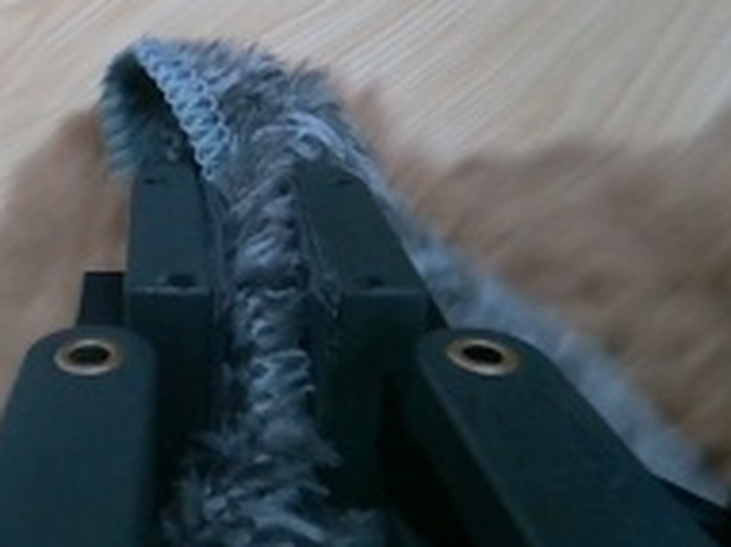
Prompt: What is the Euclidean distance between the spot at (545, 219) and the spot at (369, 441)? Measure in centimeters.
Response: about 18.8 centimeters

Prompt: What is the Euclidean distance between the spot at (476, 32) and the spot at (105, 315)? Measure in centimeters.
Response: about 23.7 centimeters

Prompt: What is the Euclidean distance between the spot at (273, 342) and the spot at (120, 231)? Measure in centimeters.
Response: about 14.6 centimeters

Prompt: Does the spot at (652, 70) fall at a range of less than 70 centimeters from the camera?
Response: yes

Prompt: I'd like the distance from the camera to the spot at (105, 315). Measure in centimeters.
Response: about 9.2 centimeters

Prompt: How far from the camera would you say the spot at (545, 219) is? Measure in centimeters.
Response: about 26.5 centimeters

